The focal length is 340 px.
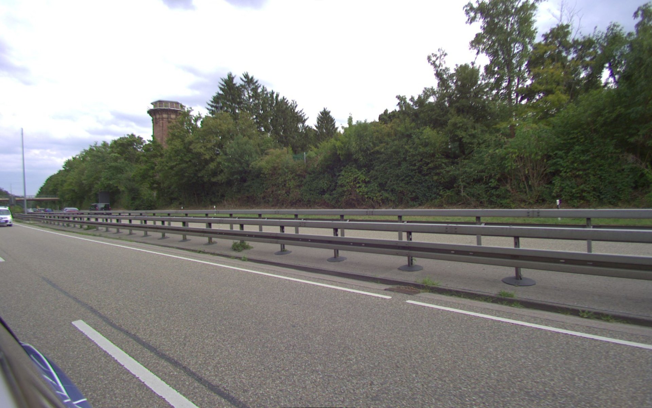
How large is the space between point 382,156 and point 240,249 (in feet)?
61.9

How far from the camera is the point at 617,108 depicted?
57.7ft

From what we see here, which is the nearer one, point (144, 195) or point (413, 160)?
point (413, 160)

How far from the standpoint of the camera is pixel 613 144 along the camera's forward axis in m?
17.4

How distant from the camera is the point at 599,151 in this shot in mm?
17880

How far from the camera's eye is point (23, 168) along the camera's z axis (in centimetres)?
5404

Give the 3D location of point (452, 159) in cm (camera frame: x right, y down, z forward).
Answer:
(984, -312, 2530)

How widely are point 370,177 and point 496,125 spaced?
33.2 ft

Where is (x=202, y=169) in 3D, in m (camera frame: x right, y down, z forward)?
(-15.66, -4.23, 44.66)

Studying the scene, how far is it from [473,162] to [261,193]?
73.7 ft

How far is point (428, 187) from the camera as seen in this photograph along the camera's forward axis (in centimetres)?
2471

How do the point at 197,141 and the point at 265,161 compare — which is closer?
the point at 265,161

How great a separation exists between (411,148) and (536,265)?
2189cm

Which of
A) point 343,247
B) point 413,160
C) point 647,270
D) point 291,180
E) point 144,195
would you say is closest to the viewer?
point 647,270

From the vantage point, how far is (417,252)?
6.60 meters

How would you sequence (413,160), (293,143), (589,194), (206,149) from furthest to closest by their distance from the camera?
(293,143) > (206,149) > (413,160) > (589,194)

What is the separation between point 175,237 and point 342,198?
16.6 meters

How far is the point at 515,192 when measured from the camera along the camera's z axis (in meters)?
20.8

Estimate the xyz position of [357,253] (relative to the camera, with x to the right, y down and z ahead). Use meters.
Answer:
(0.95, 1.26, 8.79)

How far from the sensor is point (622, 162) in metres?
17.6

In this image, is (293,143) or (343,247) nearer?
(343,247)

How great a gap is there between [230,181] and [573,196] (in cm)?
3632

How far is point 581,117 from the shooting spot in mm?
18306
